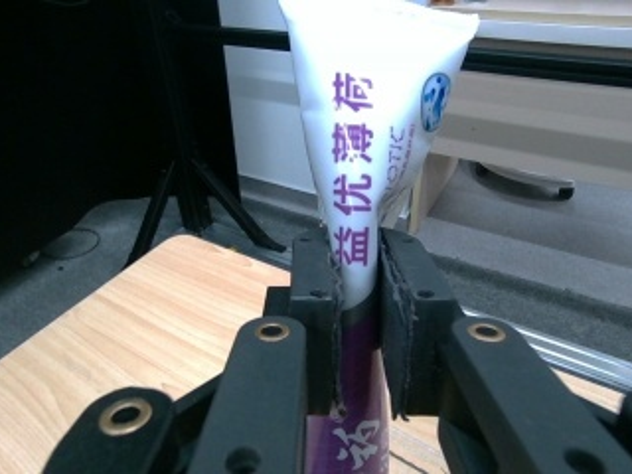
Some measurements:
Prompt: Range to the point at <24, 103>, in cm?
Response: 122.1 centimetres.

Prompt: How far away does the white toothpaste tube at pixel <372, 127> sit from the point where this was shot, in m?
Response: 0.085 metres.

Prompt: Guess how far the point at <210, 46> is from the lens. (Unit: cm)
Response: 130.1 centimetres.

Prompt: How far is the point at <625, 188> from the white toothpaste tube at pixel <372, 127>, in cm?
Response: 133.7 centimetres.

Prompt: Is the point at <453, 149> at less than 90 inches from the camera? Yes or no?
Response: Yes.

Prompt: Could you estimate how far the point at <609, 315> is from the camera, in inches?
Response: 47.7 inches.

